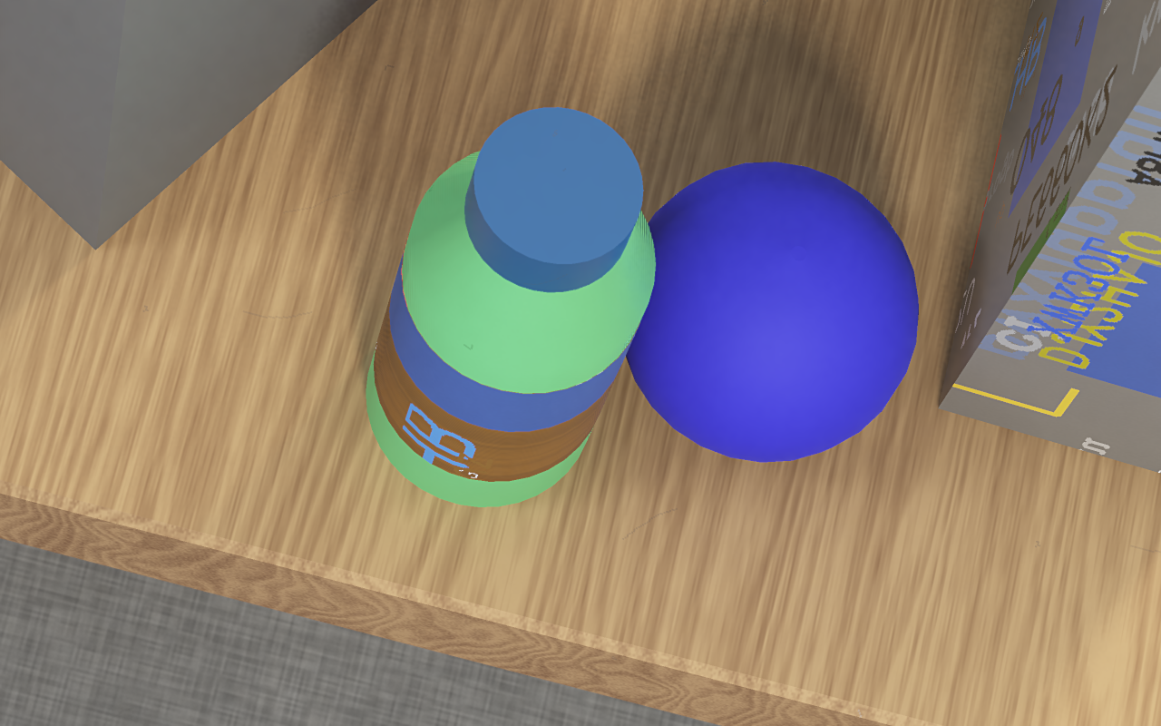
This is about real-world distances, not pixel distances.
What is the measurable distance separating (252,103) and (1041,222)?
0.166 metres

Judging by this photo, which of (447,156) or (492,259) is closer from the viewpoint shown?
(492,259)

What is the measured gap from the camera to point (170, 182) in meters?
0.837

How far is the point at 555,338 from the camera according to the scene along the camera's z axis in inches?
29.56

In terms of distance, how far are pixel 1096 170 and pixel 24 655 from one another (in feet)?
2.615

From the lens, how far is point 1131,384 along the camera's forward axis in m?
0.812

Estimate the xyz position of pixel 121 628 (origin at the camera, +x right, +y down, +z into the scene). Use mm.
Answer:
(-162, 93, 1478)

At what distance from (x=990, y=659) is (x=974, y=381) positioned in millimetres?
55

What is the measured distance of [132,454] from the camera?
816 mm

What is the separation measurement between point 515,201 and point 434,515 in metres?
0.107

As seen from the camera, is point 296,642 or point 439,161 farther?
point 296,642

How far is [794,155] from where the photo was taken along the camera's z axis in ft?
2.827

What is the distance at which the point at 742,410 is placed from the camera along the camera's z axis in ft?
2.607

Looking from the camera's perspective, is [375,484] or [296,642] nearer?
[375,484]

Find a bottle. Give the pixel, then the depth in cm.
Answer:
(512, 310), 74.6 cm

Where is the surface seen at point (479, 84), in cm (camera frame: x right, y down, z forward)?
(-2.1, -5.7, 85.6)

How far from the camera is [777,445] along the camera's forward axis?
80.2 cm

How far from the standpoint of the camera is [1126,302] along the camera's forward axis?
0.781m
